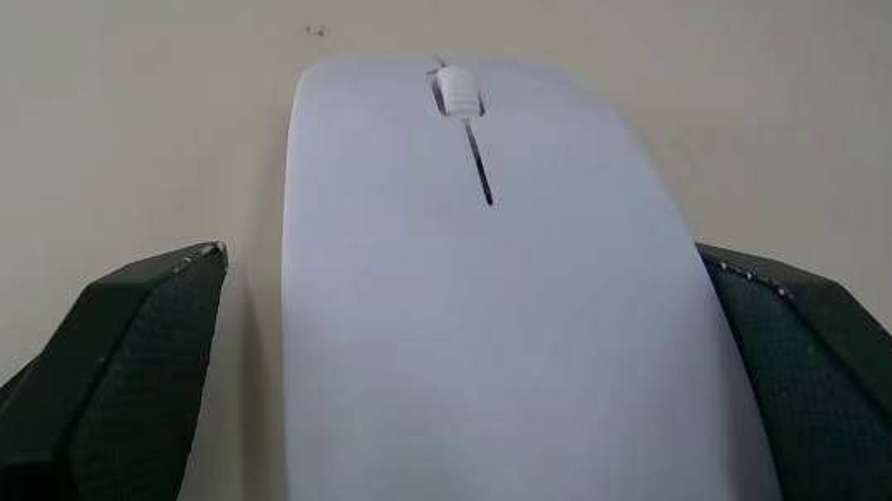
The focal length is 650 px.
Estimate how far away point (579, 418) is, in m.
0.08
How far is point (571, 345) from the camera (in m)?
0.08
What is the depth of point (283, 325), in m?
0.09
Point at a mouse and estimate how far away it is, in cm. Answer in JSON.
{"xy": [521, 418], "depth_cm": 7.6}
